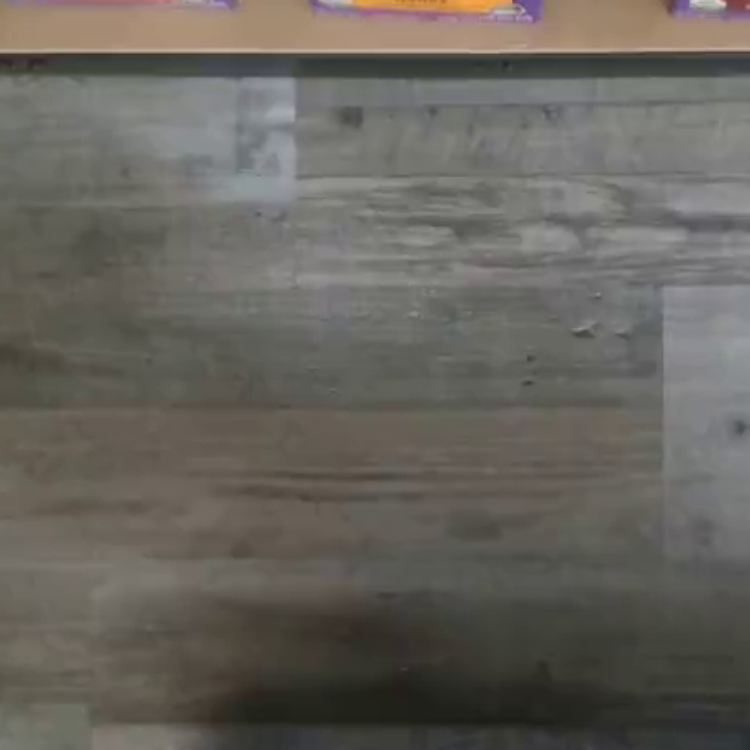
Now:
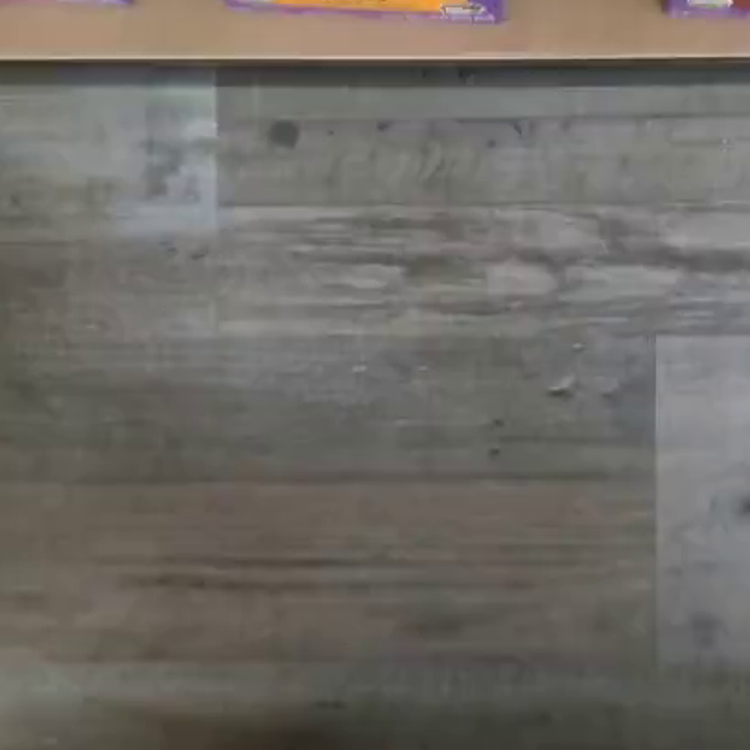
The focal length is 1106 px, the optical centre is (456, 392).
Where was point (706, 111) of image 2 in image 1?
[705, 97]
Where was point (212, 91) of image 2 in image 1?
[292, 81]
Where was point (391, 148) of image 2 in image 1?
[441, 128]
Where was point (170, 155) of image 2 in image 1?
[256, 135]
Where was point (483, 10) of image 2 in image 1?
[523, 11]
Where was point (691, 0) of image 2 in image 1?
[693, 4]
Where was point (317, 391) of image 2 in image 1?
[378, 332]
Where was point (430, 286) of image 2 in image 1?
[473, 244]
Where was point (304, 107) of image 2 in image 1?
[369, 94]
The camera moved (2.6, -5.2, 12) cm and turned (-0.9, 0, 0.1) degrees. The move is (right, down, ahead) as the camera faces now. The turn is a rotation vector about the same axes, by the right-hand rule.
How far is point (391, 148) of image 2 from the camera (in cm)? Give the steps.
Same point in image 1: (441, 128)
Lens distortion: small
Without the rotation = (441, 128) rotated by (0.9, 0, -0.1) degrees = (440, 110)
Parallax in x = 440 - 391 = 49 px
Pixels from centre = 440 - 456 = -16 px
Depth = (focal length * move right - pixels from centre * move ahead) / parallax = (1106 * 2.6 - (-16) * 12) / 49 = (2875.6 - (-192)) / 49 = 3067.6 / 49 = 62.6 cm
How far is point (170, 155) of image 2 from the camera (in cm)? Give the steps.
Same point in image 1: (256, 135)
Lens distortion: small
Without the rotation = (256, 135) rotated by (0.9, 0, -0.1) degrees = (255, 117)
Parallax in x = 255 - 170 = 85 px
Pixels from centre = 255 - 456 = -201 px
Depth = (focal length * move right - pixels from centre * move ahead) / parallax = (1106 * 2.6 - (-201) * 12) / 85 = (2875.6 - (-2412)) / 85 = 5287.6 / 85 = 62.2 cm
